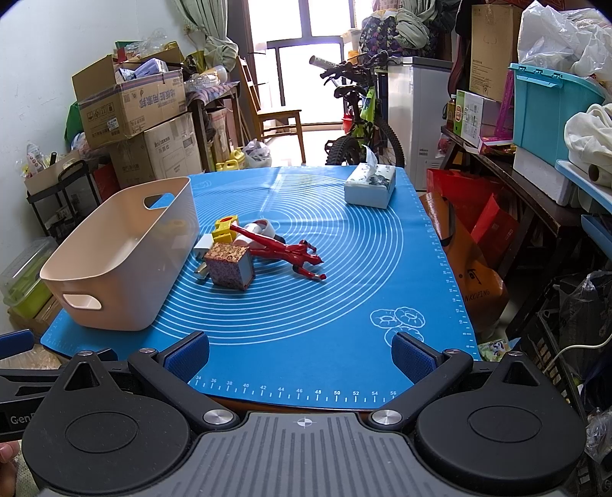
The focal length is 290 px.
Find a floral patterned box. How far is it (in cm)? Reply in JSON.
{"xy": [229, 266], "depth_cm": 37.9}
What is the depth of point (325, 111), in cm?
291.3
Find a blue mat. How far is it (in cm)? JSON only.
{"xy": [306, 306], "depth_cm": 37.1}
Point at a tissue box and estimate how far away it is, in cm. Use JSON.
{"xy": [370, 185], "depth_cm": 53.4}
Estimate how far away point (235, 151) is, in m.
1.790
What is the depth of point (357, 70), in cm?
121.9
